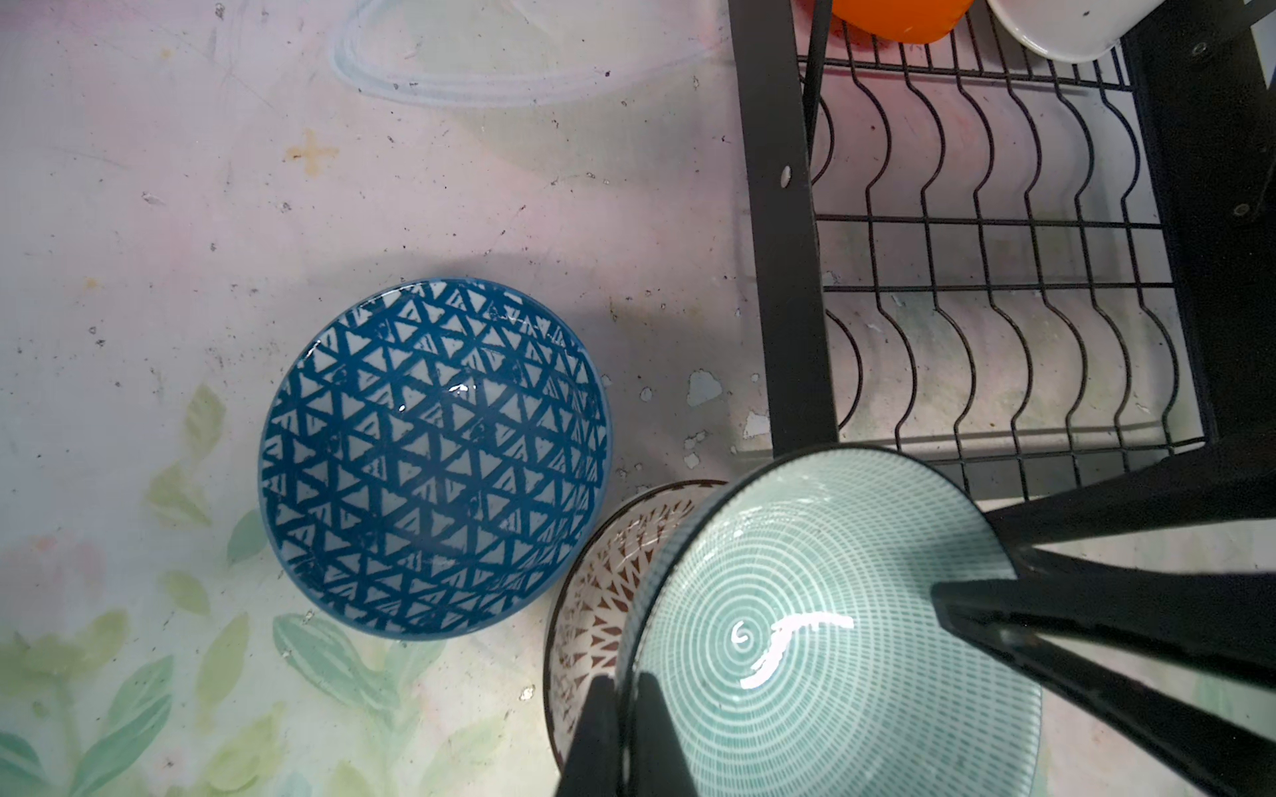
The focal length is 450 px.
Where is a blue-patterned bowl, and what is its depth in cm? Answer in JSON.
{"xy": [436, 436], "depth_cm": 19.7}
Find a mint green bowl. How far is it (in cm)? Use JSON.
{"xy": [821, 690], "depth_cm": 13.5}
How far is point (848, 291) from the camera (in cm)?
25.8
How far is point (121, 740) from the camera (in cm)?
18.5
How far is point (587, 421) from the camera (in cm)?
16.6
